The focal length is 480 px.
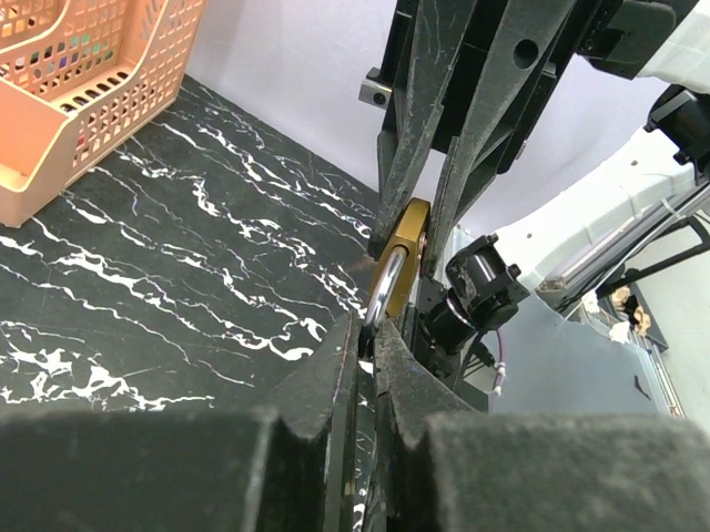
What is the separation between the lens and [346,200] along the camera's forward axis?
0.721m

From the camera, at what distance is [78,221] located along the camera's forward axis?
456 mm

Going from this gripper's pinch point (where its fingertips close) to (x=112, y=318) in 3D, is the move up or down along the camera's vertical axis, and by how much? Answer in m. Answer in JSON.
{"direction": "down", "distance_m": 0.025}

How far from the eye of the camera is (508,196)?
794 millimetres

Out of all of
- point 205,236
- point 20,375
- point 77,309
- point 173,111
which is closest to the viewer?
point 20,375

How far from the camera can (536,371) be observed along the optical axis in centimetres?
68.1

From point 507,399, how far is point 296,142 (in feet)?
1.607

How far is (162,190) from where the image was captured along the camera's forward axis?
0.538 m

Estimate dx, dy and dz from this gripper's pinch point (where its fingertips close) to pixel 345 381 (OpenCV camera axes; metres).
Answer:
(-0.005, 0.003, -0.056)

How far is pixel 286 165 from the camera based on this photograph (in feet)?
2.300

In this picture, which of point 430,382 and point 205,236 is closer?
point 430,382

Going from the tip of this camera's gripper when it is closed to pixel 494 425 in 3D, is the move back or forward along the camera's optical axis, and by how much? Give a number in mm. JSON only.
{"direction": "back", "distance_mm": 116}

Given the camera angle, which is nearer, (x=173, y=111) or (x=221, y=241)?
(x=221, y=241)

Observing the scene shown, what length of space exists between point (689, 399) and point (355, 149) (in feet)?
8.645

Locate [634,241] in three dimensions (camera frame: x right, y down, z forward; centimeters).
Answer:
(45.5, -4.1, 76.1)

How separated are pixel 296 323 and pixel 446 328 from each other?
180 millimetres

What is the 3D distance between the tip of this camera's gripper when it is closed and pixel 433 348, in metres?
0.443

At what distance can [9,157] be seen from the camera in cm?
44.7

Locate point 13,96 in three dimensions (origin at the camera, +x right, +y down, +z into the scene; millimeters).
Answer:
(-283, -141, 406)

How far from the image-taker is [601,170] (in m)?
0.481

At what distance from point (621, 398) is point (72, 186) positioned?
0.818 m

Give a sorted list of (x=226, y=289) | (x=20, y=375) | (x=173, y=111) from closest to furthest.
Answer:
(x=20, y=375) → (x=226, y=289) → (x=173, y=111)

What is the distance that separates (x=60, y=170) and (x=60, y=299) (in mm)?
125

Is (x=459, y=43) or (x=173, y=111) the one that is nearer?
(x=459, y=43)

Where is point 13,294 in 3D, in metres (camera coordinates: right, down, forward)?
(-0.266, 0.022, 0.381)

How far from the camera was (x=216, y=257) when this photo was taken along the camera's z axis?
0.514m

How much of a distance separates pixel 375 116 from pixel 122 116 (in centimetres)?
36.6
